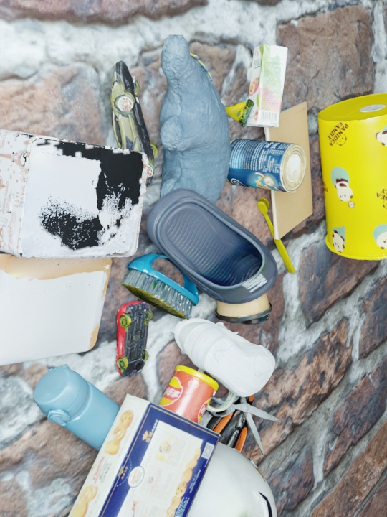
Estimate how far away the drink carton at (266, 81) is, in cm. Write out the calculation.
Edge pixels: (270, 44), (260, 127)
Physical span across the view ~ 12.9 cm
Apparent span = sqrt((270 - 260)**2 + (127 - 44)**2) = 84 px
Focal length ~ 660 px
Distance from the camera = focal length * physical span / apparent span = 660 * 12.9 / 84 = 101.4 cm
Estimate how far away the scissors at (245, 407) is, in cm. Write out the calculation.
Edge pixels: (268, 350), (219, 419)
Physical span across the view ~ 15.2 cm
Apparent span = sqrt((268 - 219)**2 + (419 - 350)**2) = 85 px
Distance from the camera = focal length * physical span / apparent span = 660 * 15.2 / 85 = 118.0 cm
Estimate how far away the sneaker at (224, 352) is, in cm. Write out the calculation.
Edge pixels: (175, 325), (267, 382)
Physical span across the view ~ 17.2 cm
Apparent span = sqrt((267 - 175)**2 + (382 - 325)**2) = 108 px
Distance from the camera = focal length * physical span / apparent span = 660 * 17.2 / 108 = 105.1 cm
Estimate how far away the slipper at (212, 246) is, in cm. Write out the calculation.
Edge pixels: (156, 202), (263, 294)
Physical span across the view ~ 19.3 cm
Apparent span = sqrt((263 - 156)**2 + (294 - 202)**2) = 141 px
Distance from the camera = focal length * physical span / apparent span = 660 * 19.3 / 141 = 90.3 cm
